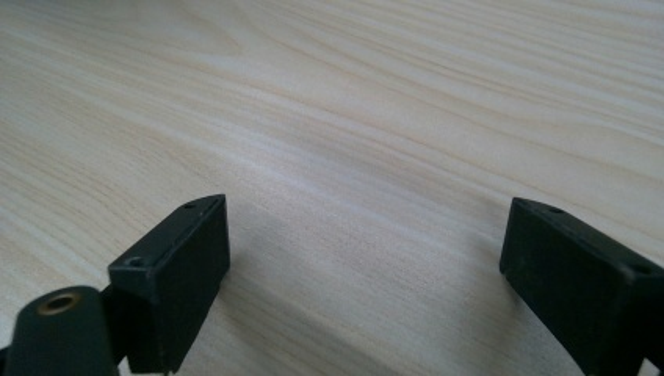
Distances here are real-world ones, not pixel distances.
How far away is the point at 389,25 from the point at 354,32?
17 mm

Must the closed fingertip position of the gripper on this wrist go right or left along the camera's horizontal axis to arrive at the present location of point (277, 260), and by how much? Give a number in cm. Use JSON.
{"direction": "left", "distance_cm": 2.5}

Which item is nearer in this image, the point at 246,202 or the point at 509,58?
the point at 246,202

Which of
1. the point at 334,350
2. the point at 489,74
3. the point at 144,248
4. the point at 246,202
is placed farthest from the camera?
the point at 489,74

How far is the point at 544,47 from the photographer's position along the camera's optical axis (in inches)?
5.82

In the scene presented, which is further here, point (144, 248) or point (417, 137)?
point (417, 137)

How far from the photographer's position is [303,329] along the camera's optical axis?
0.096 metres

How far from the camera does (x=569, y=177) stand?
11.8cm

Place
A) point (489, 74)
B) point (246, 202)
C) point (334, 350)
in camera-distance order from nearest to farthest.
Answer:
point (334, 350), point (246, 202), point (489, 74)

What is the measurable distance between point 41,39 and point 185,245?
6.04 inches

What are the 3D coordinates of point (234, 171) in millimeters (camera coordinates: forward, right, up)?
(120, -34, 6)

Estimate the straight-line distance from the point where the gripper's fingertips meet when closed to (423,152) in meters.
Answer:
0.033

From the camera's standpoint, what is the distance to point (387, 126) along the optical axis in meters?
0.129

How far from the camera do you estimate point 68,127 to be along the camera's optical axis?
130mm

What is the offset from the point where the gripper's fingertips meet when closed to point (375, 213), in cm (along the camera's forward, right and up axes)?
(0.0, 0.6, -0.2)

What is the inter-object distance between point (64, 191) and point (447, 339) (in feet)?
0.438

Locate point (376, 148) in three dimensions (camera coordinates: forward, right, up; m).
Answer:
(0.124, 0.016, 0.014)

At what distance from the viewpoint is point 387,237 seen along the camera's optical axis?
10.9 centimetres

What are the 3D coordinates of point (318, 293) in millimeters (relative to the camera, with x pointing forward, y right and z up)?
(101, -4, -31)

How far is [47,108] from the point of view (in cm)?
13.4

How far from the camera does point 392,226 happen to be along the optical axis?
0.110 m

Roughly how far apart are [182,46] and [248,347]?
12.8 centimetres

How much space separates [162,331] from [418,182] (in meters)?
0.088

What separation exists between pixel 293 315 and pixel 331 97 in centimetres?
8.2

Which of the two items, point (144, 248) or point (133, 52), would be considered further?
point (133, 52)

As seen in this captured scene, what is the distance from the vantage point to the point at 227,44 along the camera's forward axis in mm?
150

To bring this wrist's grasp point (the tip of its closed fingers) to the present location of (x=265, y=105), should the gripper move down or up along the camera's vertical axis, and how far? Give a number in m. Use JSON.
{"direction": "up", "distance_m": 0.039}
